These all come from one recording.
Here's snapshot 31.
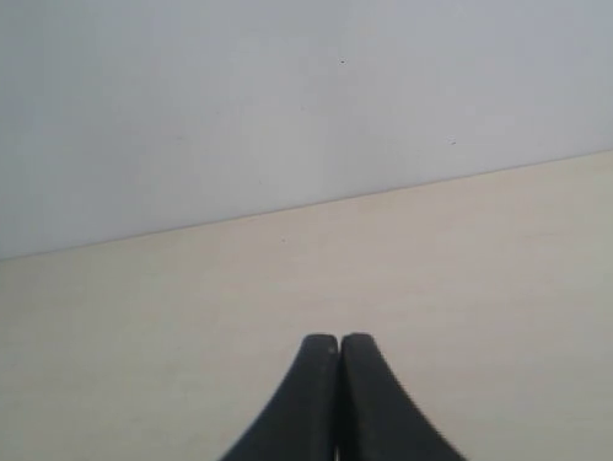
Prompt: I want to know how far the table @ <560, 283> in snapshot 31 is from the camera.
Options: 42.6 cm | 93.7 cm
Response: 42.6 cm

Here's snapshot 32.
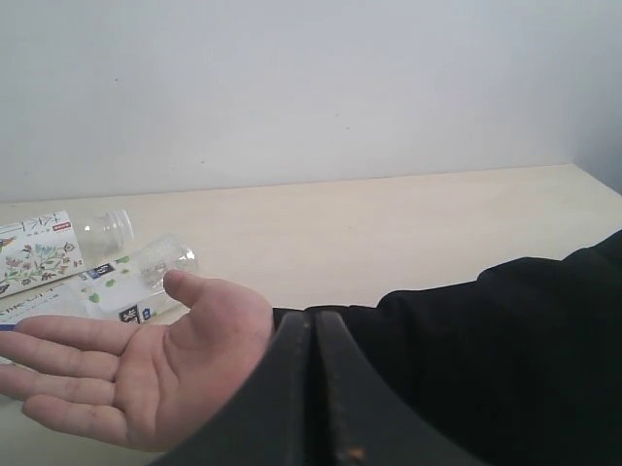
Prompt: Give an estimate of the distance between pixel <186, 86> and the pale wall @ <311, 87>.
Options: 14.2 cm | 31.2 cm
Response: 14.2 cm

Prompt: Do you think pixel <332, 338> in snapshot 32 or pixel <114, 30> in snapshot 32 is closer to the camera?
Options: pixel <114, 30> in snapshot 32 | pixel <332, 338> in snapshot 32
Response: pixel <332, 338> in snapshot 32

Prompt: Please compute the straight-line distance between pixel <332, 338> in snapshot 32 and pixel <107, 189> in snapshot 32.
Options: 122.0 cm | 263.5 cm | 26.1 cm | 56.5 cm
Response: 56.5 cm

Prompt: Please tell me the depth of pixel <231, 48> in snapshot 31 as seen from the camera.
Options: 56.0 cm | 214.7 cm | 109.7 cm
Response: 56.0 cm

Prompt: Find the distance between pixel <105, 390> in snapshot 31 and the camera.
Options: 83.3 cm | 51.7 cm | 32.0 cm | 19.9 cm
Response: 51.7 cm

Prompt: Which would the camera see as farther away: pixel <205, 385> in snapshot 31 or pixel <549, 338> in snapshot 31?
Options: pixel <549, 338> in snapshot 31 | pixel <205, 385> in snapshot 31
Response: pixel <205, 385> in snapshot 31

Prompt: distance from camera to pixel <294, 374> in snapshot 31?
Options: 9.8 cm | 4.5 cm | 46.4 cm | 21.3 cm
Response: 9.8 cm

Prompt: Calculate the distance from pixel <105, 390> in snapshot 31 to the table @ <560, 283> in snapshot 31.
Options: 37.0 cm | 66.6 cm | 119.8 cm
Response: 37.0 cm

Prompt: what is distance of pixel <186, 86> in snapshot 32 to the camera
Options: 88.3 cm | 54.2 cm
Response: 54.2 cm

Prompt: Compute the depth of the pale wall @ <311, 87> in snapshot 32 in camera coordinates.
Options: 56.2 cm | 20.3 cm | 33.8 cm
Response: 56.2 cm

